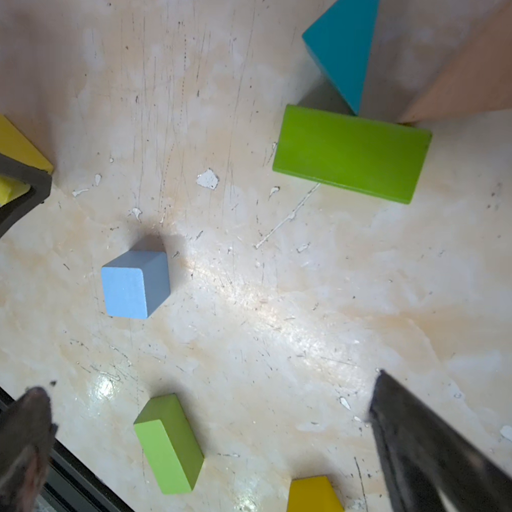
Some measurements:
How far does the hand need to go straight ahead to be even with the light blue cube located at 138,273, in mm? 100 millimetres
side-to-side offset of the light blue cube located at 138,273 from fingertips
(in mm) Left by 45 millimetres
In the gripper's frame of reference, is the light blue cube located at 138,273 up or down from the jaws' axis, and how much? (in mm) Down by 33 millimetres
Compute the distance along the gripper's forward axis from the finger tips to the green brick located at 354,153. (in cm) 8.2 centimetres
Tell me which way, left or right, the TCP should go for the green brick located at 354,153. Right
